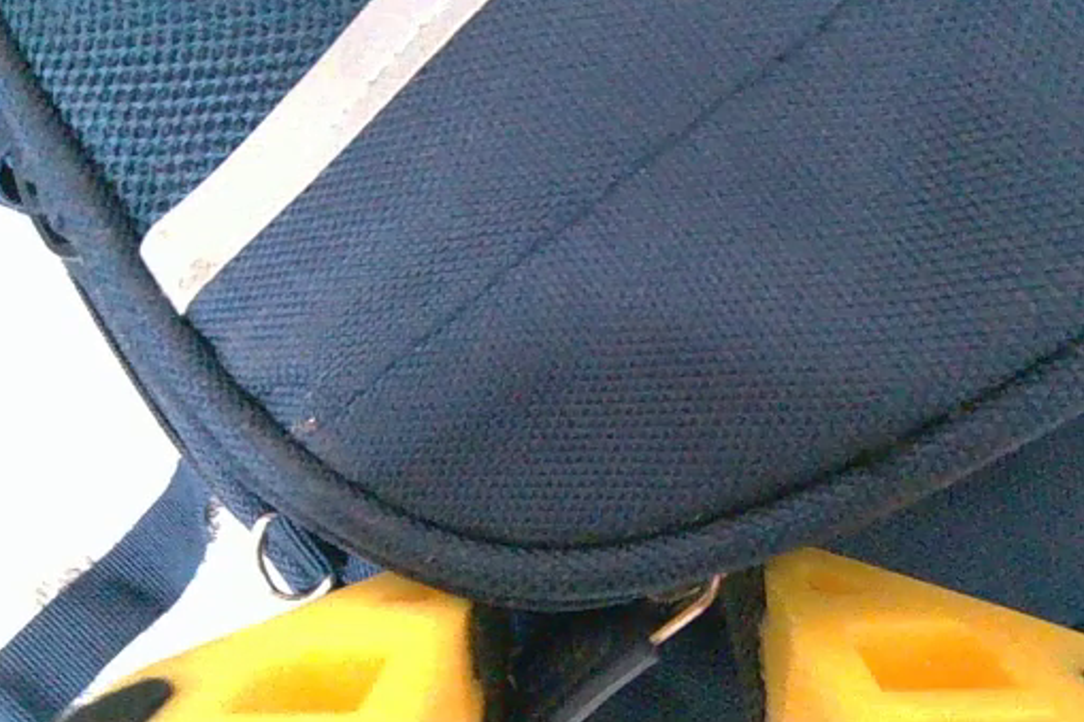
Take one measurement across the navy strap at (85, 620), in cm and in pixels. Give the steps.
True size ~ 2.3 cm
Edges: (59, 594), (118, 652)
Apparent size = sqrt((118 - 59)**2 + (652 - 594)**2) = 83 px
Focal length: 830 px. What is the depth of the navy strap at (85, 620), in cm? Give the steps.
Depth = focal length * true size / apparent size = 830 * 2.3 / 83 = 23.0 cm
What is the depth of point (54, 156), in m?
0.082
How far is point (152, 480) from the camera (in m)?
0.233
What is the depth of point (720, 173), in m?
0.067
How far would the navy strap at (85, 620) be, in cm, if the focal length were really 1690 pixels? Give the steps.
Depth = focal length * true size / apparent size = 1690 * 2.3 / 83 = 46.8 cm
